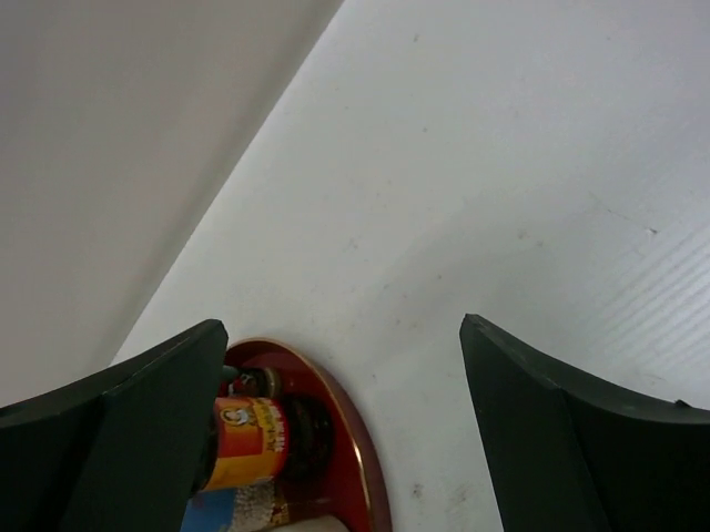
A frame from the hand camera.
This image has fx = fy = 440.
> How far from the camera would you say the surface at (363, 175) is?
about 37.4 cm
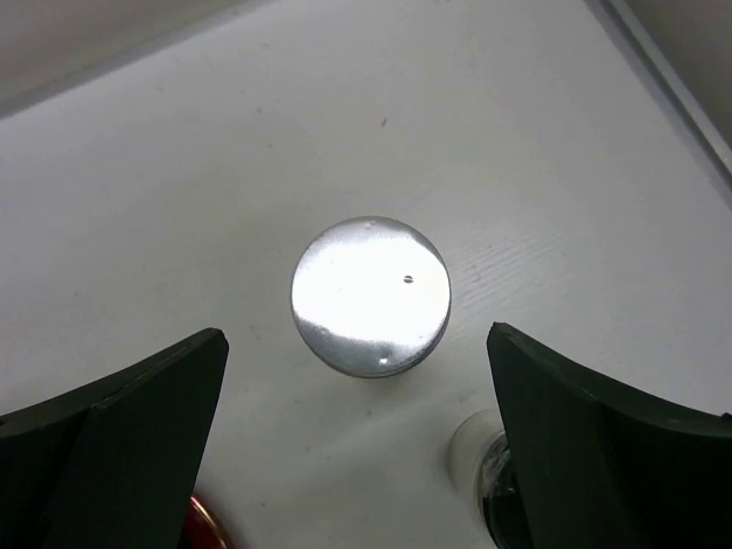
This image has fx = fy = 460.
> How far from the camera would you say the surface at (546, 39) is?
about 35.5 cm
